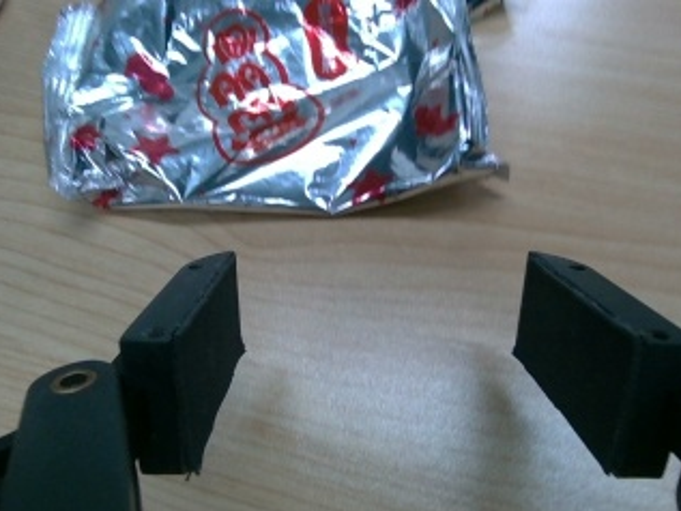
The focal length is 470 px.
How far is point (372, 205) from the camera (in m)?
0.15
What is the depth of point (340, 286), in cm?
13.4
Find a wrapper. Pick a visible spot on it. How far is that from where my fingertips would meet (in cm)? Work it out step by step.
Where the fingertips would meet: pixel (375, 293), depth ~ 11.2 cm
Wrapper: pixel (261, 101), depth ~ 16.7 cm
Ahead = object depth - fingertip depth = 16.7 - 11.2 = 5.5 cm
Right of the fingertips ~ -3.6 cm
Down from the fingertips ~ -6.5 cm
Total distance = sqrt(ahead**2 + right**2 + down**2) = sqrt(5.5**2 + (-3.6)**2 + (-6.5)**2) = 9.2 cm
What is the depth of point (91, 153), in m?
0.16
